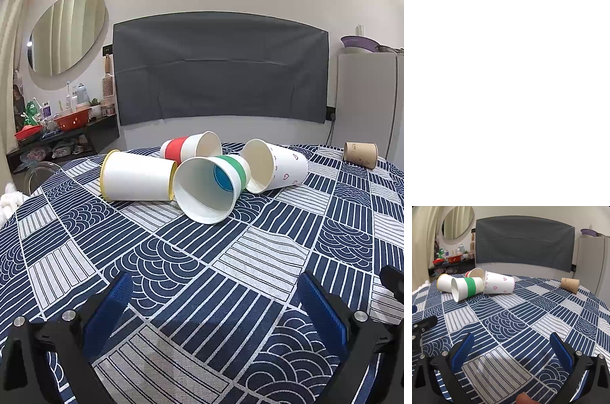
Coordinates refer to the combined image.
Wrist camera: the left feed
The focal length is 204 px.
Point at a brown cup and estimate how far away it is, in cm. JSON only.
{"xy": [360, 153], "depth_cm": 39.2}
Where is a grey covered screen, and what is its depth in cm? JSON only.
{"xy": [220, 72], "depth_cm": 81.7}
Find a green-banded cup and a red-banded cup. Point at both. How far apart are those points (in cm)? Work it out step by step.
Green-banded cup: at (211, 190), depth: about 25.9 cm
Red-banded cup: at (190, 147), depth: about 28.6 cm
Gap across the image: about 7.4 cm
Depth gap = 28.6 - 25.9 = 2.7 cm
Straight-line distance = sqrt(gap across the image^2 + depth gap^2) = sqrt(7.4^2 + 2.7^2) = 7.9 cm
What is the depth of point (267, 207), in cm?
25.3
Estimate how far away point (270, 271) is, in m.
0.17
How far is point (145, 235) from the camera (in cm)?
20.9
